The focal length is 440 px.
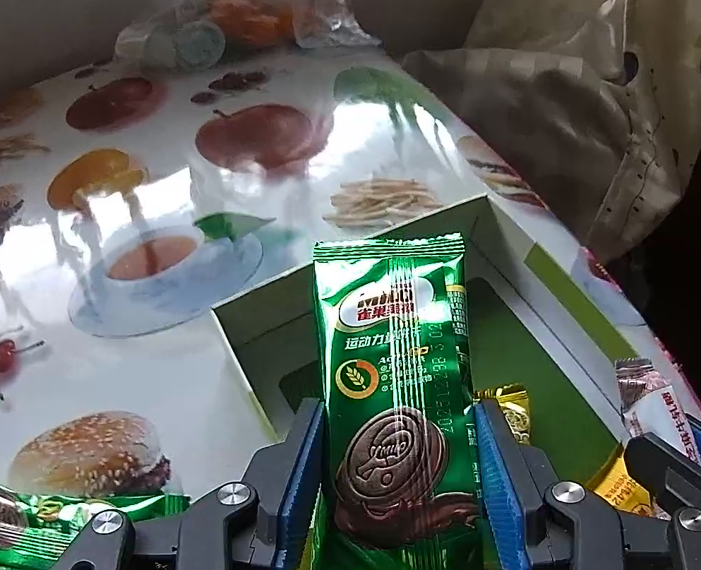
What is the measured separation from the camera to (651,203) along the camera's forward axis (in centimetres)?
45.6

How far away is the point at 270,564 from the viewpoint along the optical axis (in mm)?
63

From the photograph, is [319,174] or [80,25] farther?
[80,25]

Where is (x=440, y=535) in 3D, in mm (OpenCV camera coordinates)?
(21, 63, 94)

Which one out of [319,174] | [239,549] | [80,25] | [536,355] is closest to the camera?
[239,549]

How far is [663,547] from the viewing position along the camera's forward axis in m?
0.054

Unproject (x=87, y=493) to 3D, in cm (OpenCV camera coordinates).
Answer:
(-11.5, 8.6, 14.5)

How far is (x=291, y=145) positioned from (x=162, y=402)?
0.607 feet

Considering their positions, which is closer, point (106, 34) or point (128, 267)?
point (128, 267)

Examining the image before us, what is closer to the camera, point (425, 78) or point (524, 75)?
point (524, 75)

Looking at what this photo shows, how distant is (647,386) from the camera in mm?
124

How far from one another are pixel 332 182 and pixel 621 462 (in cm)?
22.0

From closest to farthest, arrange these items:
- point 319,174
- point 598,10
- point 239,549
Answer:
point 239,549
point 319,174
point 598,10

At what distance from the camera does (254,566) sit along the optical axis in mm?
63

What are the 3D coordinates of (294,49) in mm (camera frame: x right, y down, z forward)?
(-59, -226, 371)

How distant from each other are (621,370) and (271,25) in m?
0.384

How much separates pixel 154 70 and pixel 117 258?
22.8cm

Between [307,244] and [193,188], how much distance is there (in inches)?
3.36

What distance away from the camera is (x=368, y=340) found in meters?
0.126

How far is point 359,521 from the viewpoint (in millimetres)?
99

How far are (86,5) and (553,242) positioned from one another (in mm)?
498

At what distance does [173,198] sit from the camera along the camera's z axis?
9.63 inches

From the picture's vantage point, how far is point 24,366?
173 millimetres
